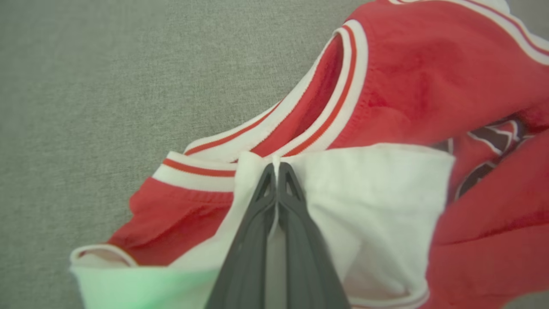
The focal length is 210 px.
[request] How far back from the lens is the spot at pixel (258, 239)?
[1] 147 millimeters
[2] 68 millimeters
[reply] 2
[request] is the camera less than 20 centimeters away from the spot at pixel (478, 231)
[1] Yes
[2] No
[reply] 1
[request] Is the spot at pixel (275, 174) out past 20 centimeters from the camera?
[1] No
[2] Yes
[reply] 1
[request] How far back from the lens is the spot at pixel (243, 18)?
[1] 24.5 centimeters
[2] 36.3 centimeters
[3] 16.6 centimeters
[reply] 3
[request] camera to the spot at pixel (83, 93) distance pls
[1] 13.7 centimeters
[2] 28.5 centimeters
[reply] 1
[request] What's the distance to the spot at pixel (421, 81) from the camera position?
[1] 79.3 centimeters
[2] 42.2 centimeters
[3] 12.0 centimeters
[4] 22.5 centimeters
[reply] 3
